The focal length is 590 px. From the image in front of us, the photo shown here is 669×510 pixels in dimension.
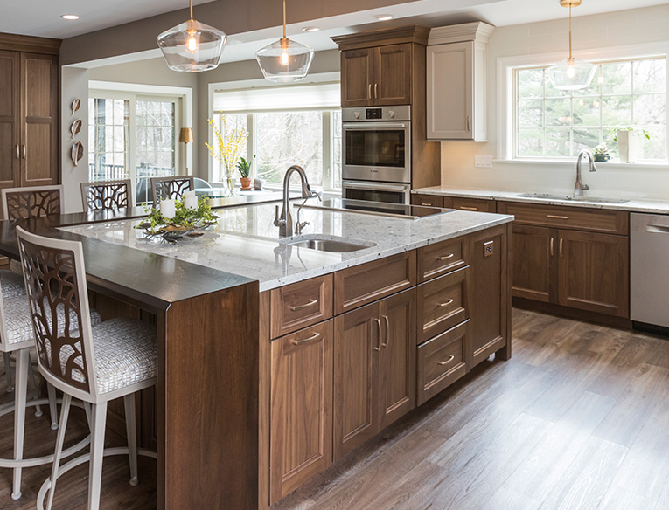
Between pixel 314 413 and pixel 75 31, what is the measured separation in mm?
4812

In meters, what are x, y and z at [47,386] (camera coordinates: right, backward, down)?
(-1.44, -2.93, 0.66)

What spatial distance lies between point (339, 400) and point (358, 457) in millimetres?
384

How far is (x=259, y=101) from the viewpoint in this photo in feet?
25.3

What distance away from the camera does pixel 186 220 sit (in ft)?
8.95

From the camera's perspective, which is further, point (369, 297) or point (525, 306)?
point (525, 306)

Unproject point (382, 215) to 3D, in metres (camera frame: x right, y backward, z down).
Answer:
(0.28, -3.56, -0.24)

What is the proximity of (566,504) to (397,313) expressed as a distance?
95 centimetres

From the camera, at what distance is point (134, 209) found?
12.4ft

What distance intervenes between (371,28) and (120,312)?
378 cm

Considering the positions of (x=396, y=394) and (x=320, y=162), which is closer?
(x=396, y=394)

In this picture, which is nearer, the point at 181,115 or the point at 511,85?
the point at 511,85

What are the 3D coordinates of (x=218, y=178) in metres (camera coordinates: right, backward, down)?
(-1.68, -8.45, -1.10)

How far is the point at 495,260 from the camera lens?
348cm

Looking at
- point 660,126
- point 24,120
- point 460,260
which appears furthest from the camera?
point 24,120

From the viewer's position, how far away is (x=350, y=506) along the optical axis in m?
2.21

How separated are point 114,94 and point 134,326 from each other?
20.6ft

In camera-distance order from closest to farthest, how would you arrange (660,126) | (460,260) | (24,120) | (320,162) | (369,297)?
(369,297) → (460,260) → (660,126) → (24,120) → (320,162)

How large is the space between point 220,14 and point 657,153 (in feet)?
11.6

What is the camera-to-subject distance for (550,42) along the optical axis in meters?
5.11

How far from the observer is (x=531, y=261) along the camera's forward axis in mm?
4807

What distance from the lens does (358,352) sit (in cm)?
240

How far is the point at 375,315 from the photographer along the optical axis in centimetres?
246
